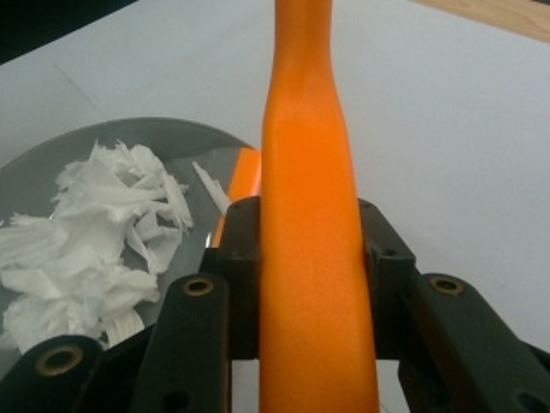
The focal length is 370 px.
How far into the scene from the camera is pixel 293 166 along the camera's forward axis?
0.305ft

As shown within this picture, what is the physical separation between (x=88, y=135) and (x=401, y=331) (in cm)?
22.0

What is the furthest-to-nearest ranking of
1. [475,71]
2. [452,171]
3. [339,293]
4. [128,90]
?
[128,90] → [475,71] → [452,171] → [339,293]

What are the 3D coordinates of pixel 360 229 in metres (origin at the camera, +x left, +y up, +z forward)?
(-0.020, -0.005, 0.087)

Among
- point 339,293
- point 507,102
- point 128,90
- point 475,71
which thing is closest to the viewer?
point 339,293

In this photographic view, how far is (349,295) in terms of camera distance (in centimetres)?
7.7

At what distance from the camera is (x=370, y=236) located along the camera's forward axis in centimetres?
8.5

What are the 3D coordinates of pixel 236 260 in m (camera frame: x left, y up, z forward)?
(0.008, -0.011, 0.077)

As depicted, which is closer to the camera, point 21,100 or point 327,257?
point 327,257

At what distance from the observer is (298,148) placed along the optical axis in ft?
0.31

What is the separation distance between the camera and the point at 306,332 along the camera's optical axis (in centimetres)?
7.4

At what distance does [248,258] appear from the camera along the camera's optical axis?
0.253ft

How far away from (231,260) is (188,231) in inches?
6.05

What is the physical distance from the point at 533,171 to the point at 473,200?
0.148ft

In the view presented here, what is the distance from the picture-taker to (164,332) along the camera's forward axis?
0.191 ft

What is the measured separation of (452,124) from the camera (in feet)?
0.86

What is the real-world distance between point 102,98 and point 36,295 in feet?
0.66

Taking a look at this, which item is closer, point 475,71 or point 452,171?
point 452,171

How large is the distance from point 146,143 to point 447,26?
0.28m

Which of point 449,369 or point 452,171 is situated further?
point 452,171

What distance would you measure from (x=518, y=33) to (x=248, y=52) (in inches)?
9.73

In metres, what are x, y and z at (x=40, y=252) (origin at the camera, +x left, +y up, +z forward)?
(0.121, -0.024, 0.189)

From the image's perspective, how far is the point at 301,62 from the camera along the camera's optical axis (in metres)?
0.11
